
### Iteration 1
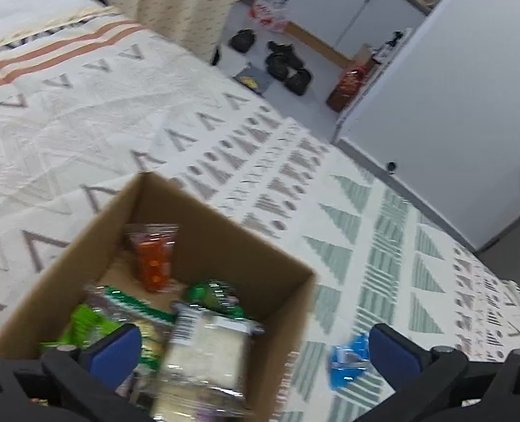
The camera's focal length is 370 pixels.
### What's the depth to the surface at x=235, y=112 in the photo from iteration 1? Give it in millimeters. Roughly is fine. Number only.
561

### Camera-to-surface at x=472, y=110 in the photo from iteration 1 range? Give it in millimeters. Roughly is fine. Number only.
1301


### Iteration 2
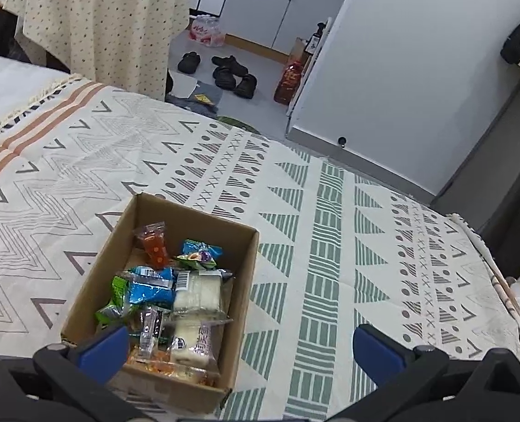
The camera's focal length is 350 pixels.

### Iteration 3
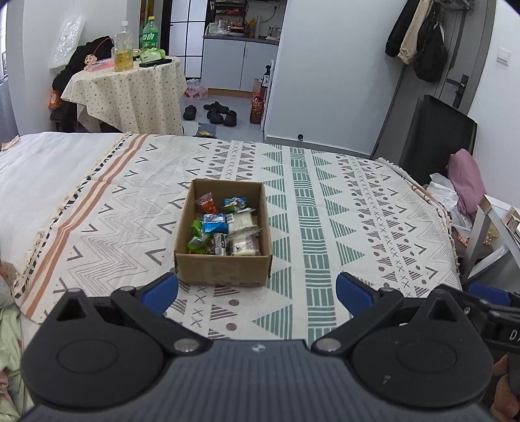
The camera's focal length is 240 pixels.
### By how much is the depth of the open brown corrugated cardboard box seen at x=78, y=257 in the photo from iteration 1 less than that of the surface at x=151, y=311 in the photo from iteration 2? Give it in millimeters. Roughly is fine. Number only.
118

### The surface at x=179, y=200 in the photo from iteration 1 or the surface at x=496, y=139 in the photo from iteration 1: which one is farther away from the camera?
surface at x=496, y=139 in the photo from iteration 1

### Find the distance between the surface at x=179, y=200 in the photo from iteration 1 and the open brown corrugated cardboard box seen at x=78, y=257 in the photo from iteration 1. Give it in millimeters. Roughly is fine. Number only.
83

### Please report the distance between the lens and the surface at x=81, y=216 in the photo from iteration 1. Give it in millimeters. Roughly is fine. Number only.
308

